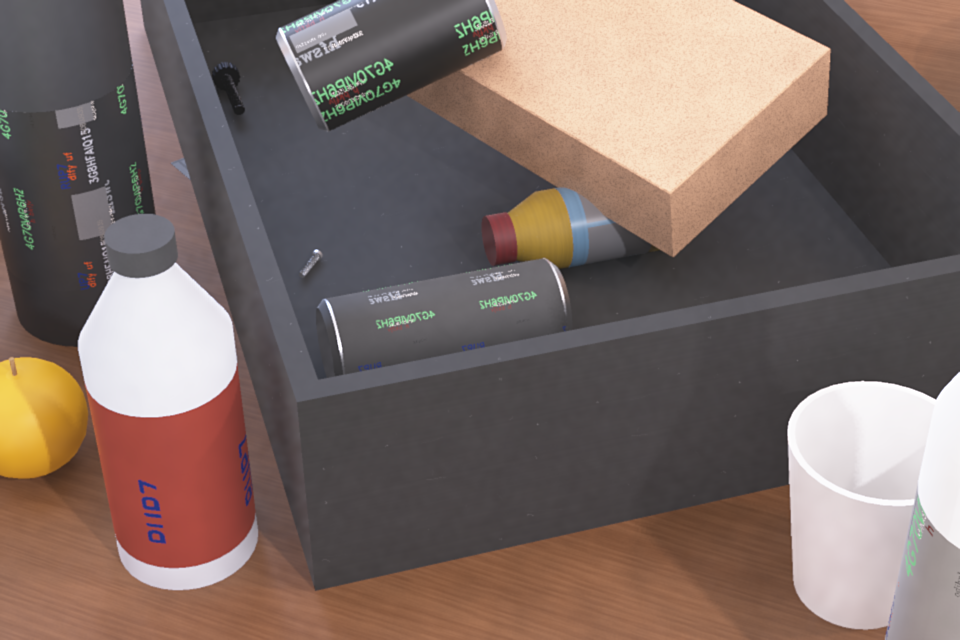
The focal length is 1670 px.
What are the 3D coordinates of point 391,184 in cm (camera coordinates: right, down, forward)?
(-5.7, -8.8, 108.1)

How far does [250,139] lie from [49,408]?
0.337m

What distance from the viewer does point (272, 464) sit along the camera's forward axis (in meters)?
0.877

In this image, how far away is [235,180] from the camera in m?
0.872

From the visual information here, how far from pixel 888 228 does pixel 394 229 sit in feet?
0.986

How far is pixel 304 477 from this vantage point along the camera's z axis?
0.760 metres

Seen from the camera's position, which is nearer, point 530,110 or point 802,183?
point 530,110

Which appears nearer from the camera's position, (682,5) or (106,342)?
(106,342)

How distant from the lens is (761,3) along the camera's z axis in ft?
3.657

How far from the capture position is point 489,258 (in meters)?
0.995

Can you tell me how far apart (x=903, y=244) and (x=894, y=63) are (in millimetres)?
106

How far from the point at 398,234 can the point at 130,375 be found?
0.334 metres

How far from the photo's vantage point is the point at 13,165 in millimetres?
884

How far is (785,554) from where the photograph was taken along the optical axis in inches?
32.39

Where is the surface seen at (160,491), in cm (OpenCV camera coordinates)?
(-14.7, 7.9, 76.7)

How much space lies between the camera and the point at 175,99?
1.089 meters
